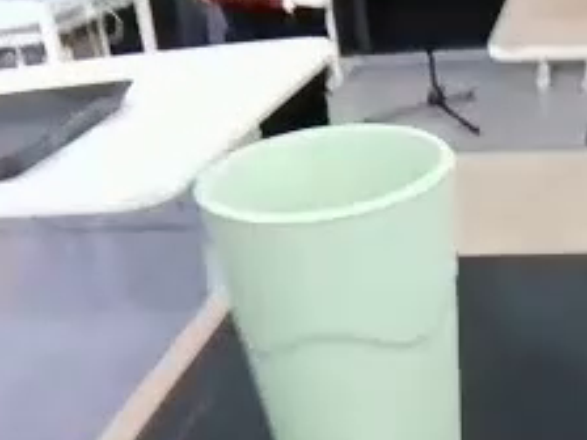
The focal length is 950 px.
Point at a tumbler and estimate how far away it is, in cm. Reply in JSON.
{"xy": [341, 349], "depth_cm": 30.6}
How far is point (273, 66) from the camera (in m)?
1.200
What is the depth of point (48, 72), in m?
1.371
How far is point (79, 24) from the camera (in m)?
3.615
